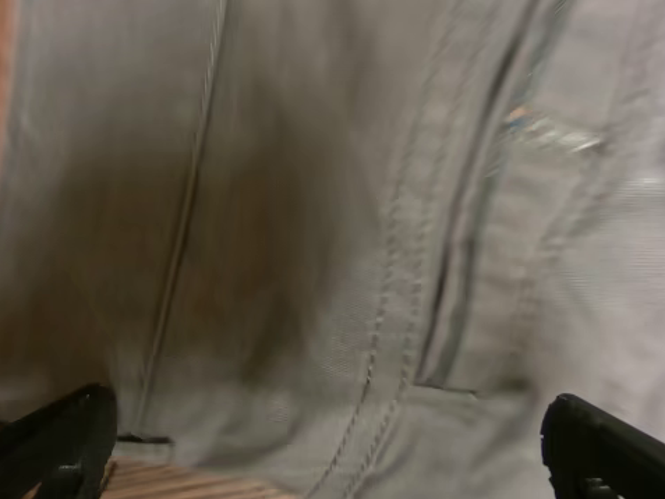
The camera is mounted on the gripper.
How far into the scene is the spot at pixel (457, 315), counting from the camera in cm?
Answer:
11.7cm
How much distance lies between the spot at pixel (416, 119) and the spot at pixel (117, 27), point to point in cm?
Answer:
6.7cm
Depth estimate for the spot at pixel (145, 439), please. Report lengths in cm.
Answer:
11.8cm
